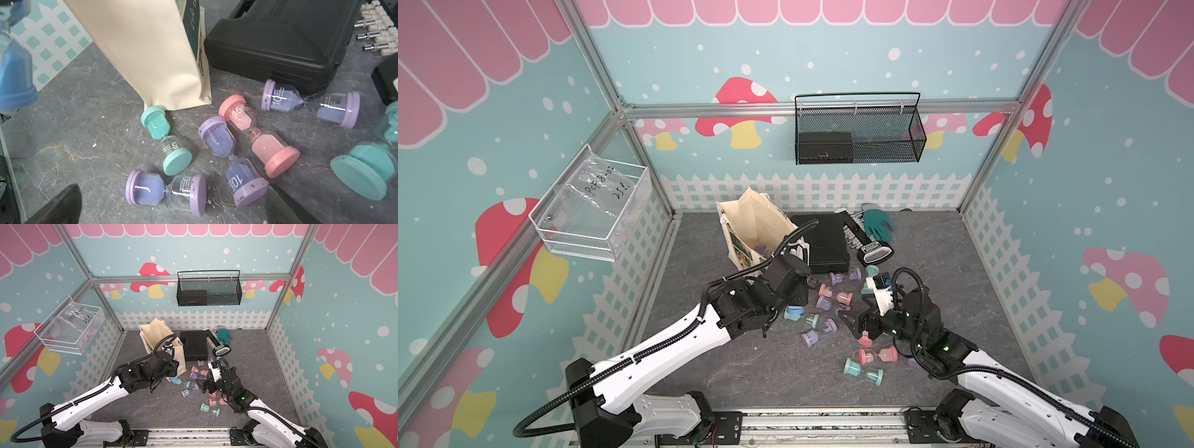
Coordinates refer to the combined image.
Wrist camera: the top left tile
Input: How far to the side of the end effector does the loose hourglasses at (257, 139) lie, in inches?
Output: Estimate: 3.9 inches right.
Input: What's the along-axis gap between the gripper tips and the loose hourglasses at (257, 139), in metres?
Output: About 0.117 metres along the axis.
